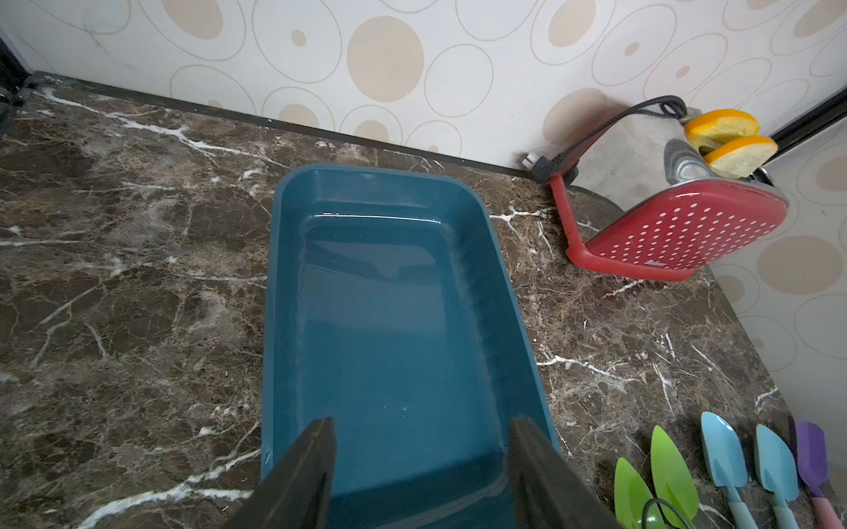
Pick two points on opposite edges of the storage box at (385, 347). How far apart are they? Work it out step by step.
True size ≈ 25.2 cm
Opposite edges: (263, 345), (532, 350)
Size in pixels = √((532 - 263)² + (350 - 345)²) = 269 px
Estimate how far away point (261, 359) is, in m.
0.29
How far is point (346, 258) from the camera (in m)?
0.36
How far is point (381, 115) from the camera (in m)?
0.47
